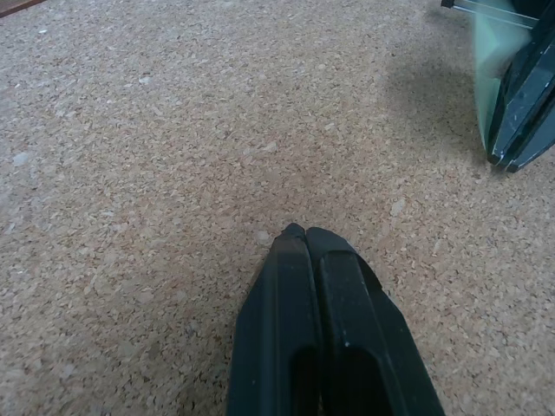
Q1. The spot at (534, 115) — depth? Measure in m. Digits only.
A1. 0.115

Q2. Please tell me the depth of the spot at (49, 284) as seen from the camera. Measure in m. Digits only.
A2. 0.094

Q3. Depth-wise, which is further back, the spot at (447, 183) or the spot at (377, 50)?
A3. spot at (377, 50)

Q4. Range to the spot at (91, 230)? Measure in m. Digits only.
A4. 0.103

